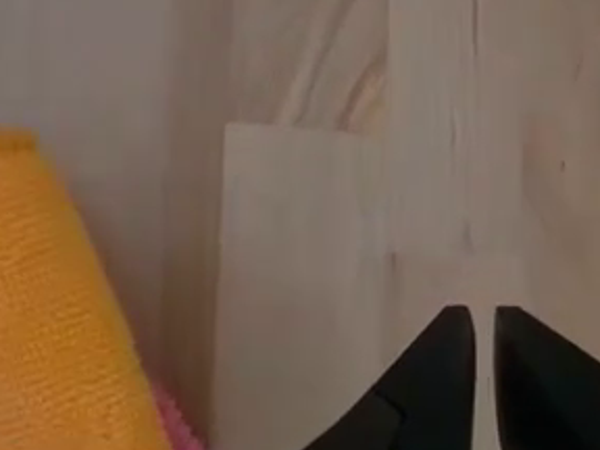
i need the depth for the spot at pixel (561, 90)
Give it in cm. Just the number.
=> 21.2
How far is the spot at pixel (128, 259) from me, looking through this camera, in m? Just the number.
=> 0.183
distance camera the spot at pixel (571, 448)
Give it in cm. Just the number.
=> 6.4
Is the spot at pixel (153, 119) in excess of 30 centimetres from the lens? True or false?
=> false
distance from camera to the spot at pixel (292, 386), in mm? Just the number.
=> 186
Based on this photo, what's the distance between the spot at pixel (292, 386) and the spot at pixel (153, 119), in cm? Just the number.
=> 8.0
